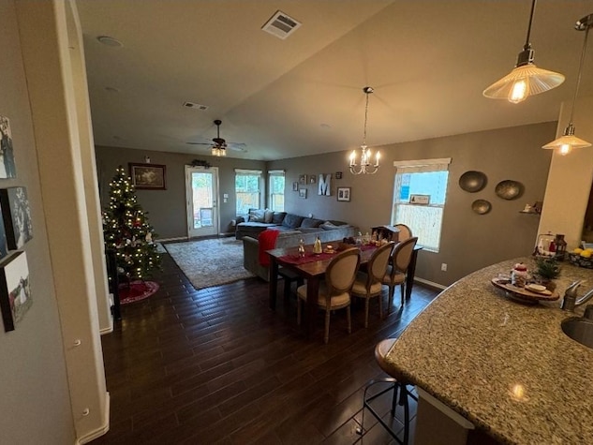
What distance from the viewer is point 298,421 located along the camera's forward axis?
1.70m

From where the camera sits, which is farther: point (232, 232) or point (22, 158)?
point (232, 232)

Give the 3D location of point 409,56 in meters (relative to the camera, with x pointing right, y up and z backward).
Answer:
(1.13, 1.65, -2.35)

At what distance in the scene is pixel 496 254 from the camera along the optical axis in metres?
3.42

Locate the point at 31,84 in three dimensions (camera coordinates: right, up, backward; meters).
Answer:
(-1.28, 0.67, -1.16)

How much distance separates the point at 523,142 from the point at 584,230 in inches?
50.3

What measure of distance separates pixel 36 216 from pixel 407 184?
4709 millimetres

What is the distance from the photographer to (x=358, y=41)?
229cm

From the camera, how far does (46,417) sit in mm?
1067

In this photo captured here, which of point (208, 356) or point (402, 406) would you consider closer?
point (402, 406)

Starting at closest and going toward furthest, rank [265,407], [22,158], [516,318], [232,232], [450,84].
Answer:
1. [22,158]
2. [516,318]
3. [265,407]
4. [450,84]
5. [232,232]

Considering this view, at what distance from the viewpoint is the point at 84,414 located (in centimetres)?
152

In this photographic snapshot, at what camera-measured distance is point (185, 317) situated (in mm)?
2972

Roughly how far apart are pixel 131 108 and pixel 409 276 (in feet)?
17.4

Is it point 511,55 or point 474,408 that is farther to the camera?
point 511,55

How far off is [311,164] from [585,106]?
478 cm

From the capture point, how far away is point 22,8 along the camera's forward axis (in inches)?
43.1

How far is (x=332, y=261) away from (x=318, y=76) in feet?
7.60

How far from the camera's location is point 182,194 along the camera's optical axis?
6979 mm

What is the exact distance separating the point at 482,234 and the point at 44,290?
4639 mm

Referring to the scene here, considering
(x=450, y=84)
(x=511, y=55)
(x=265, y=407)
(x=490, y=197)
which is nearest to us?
(x=265, y=407)

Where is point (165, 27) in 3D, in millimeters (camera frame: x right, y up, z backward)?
(-1180, 1756, -2150)

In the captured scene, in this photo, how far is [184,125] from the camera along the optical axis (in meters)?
4.89
